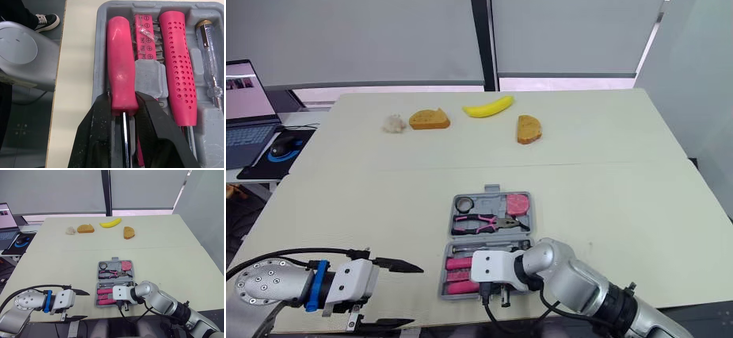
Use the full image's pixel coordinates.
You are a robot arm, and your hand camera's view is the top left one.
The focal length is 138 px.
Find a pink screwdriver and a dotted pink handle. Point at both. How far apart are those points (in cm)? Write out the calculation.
Pink screwdriver: at (120, 70), depth ≈ 9.7 cm
Dotted pink handle: at (174, 70), depth ≈ 11.0 cm
Offset across the image ≈ 4.5 cm
Depth offset = 11.0 − 9.7 = 1.3 cm
Straight-line distance = √(offset across the image² + depth offset²) = √(4.5² + 1.3²) = 4.7 cm
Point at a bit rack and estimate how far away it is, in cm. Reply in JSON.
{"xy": [145, 31], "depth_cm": 11.9}
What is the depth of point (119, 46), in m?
0.104
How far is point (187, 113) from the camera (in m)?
0.101
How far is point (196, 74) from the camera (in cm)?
11.7
